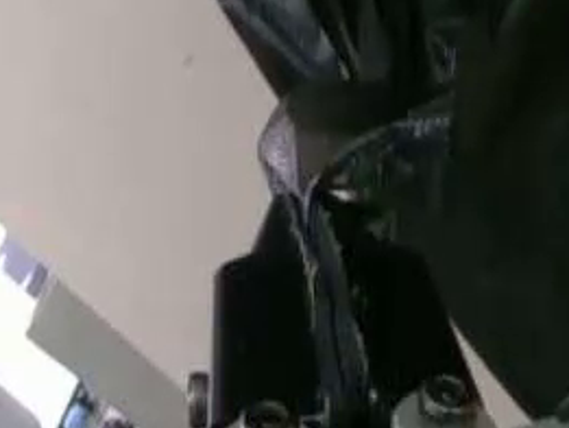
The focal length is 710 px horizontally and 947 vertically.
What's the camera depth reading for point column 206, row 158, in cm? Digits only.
54.4
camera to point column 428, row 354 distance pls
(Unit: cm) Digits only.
10.9
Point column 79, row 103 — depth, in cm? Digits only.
55.3
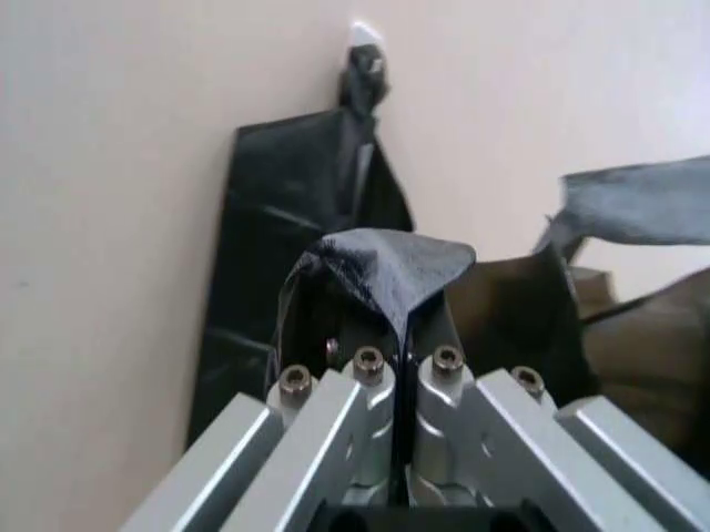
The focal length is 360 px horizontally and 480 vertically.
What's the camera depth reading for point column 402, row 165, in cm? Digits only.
54.1
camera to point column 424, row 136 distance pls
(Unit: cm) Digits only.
54.7
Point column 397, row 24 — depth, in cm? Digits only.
46.8
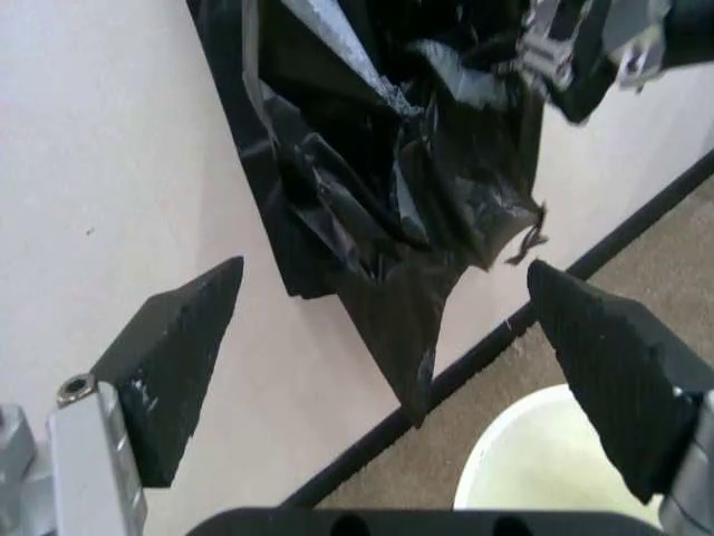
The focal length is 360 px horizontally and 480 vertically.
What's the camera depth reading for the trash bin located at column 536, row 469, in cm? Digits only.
39.2
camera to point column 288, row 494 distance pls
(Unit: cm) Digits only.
60.4
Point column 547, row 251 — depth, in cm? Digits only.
68.2
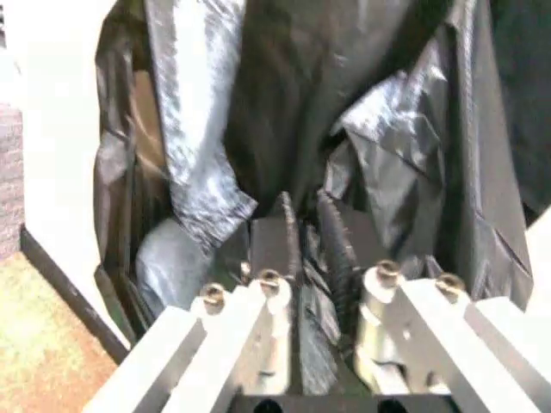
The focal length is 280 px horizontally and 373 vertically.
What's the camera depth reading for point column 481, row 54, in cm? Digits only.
16.7
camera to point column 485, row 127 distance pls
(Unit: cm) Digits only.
16.8
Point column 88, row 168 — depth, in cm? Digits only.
49.0
